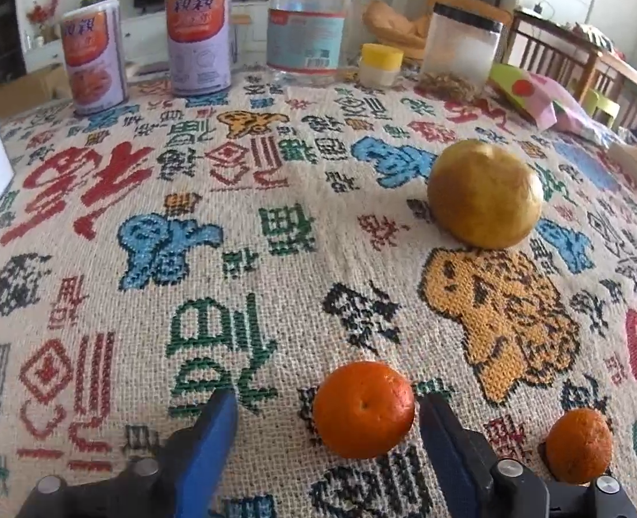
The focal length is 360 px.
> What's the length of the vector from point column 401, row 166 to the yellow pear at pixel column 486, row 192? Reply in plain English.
From point column 401, row 166 to the yellow pear at pixel column 486, row 192 it is 9.0 centimetres.
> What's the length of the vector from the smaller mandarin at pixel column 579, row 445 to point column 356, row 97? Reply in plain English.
From the smaller mandarin at pixel column 579, row 445 to point column 356, row 97 it is 34.0 centimetres.
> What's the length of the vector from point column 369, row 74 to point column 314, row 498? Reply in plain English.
From point column 369, row 74 to point column 314, row 498 it is 39.0 centimetres.
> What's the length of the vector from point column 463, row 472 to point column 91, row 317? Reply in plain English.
From point column 463, row 472 to point column 91, row 317 it is 15.8 centimetres.
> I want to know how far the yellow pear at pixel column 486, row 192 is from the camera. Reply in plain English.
The yellow pear at pixel column 486, row 192 is at a depth of 16.3 centimetres.
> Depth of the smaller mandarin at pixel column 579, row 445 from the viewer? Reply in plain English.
The distance from the camera to the smaller mandarin at pixel column 579, row 445 is 9.3 centimetres.
